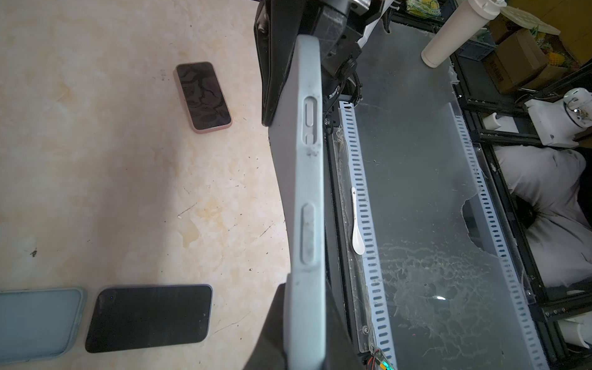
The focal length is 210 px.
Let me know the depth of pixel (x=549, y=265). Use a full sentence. The estimated depth of pixel (x=549, y=265) from the camera is 21.1in.
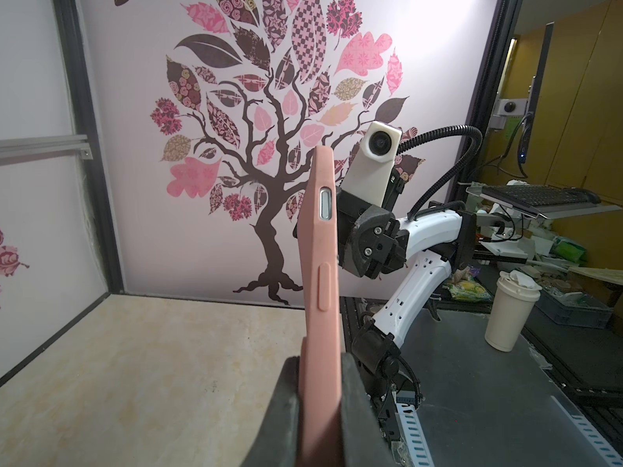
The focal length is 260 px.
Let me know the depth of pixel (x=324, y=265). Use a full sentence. The estimated depth of pixel (x=324, y=265) from the camera is 3.8in.
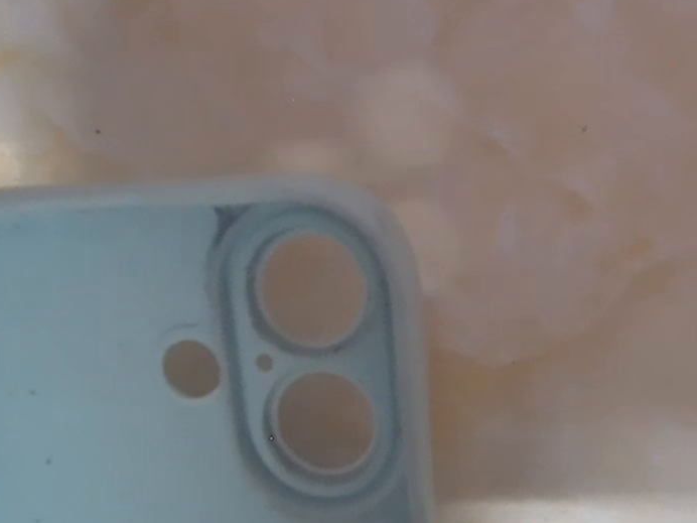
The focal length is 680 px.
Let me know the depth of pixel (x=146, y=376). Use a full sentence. The estimated depth of pixel (x=146, y=376) from the camera is 4.2in.
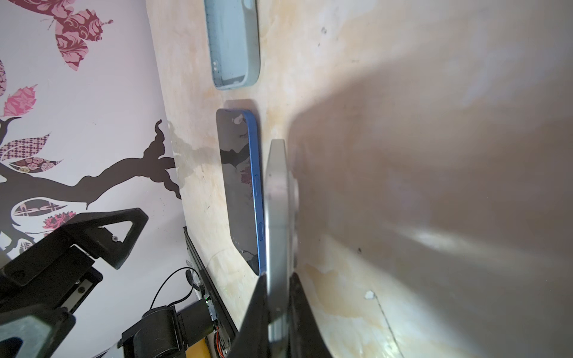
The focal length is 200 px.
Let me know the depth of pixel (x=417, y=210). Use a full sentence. The estimated depth of pixel (x=417, y=210) from the camera is 2.9in.
